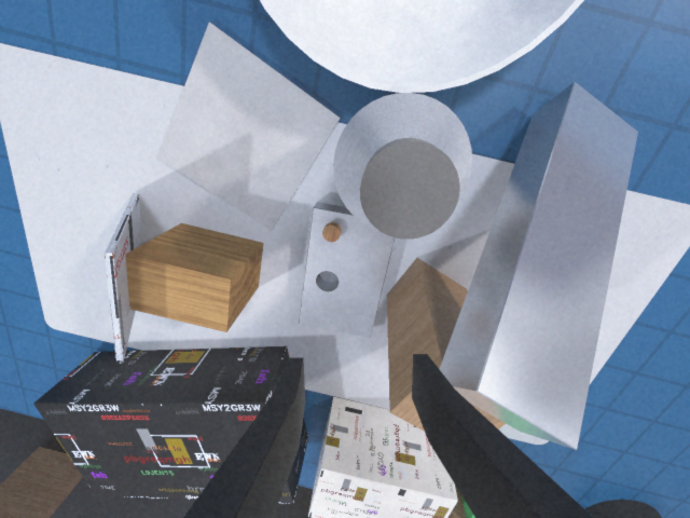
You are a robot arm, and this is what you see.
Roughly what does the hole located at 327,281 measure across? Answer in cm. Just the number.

1.9

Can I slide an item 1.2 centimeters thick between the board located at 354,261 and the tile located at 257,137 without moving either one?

yes

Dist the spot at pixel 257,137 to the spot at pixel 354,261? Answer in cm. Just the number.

11.8

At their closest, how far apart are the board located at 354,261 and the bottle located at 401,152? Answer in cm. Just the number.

2.2

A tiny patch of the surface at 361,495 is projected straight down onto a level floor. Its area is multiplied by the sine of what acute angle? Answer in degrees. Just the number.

90

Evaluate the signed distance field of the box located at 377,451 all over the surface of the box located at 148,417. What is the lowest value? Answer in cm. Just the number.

1.6

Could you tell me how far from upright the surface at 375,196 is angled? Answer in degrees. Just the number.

90

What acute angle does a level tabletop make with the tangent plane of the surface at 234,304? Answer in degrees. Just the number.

90

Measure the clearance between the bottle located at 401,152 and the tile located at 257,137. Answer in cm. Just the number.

1.3

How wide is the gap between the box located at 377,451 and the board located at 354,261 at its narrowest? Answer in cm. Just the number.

9.6

